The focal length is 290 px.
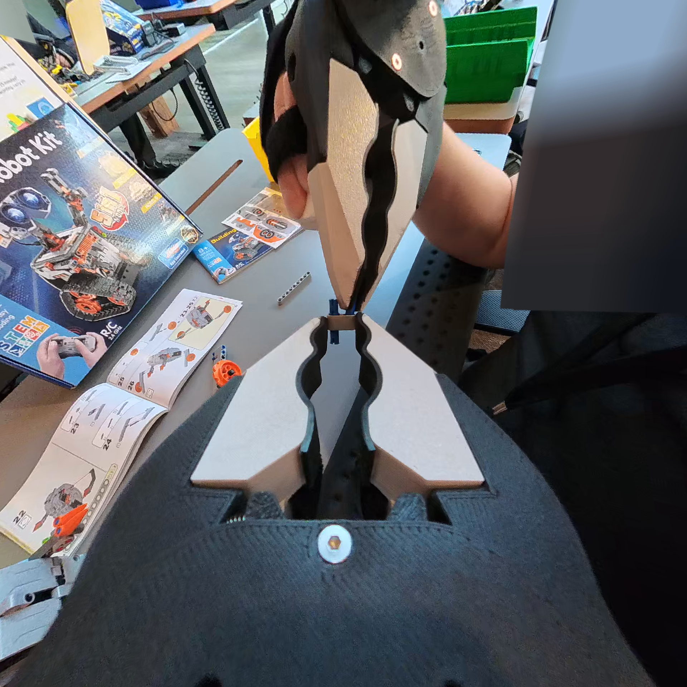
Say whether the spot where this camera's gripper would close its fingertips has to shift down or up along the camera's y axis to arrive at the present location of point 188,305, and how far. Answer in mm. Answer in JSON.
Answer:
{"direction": "up", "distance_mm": 48}

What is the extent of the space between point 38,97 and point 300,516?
67.3cm

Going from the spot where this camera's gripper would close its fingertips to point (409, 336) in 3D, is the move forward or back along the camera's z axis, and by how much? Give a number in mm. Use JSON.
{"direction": "forward", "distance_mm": 199}

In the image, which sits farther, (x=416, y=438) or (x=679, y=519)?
(x=679, y=519)

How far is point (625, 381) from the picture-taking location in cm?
17.7

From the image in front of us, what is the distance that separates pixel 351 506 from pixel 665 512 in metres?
0.21

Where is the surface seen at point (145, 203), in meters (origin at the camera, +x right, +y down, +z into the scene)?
(-0.312, -0.220, 0.454)

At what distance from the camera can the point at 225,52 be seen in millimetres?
4048

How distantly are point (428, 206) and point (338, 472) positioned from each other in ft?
0.96

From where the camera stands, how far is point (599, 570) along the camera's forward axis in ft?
0.57

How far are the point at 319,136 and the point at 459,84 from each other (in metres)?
0.80

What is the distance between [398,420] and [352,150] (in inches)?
4.63

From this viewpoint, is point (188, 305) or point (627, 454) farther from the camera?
point (188, 305)

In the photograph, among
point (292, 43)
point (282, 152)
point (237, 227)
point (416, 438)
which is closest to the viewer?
point (416, 438)

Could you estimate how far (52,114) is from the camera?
0.37 meters

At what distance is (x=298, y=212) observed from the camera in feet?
0.51

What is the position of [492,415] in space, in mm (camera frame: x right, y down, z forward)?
(140, 68, 272)

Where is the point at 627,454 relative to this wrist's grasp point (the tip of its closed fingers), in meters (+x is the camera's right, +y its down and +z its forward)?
(0.164, 0.079, 0.014)

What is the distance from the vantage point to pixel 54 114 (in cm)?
37.6

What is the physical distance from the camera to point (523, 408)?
0.823 feet

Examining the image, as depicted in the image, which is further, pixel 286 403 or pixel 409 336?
pixel 409 336

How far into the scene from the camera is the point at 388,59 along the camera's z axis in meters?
0.13

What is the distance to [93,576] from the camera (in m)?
0.05

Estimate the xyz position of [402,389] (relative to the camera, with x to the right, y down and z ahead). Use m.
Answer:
(0.018, 0.014, 0.088)

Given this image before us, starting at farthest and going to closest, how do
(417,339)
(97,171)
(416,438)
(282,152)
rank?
(97,171) → (417,339) → (282,152) → (416,438)

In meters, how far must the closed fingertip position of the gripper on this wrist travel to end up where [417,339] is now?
0.21

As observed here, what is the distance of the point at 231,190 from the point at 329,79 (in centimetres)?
62.4
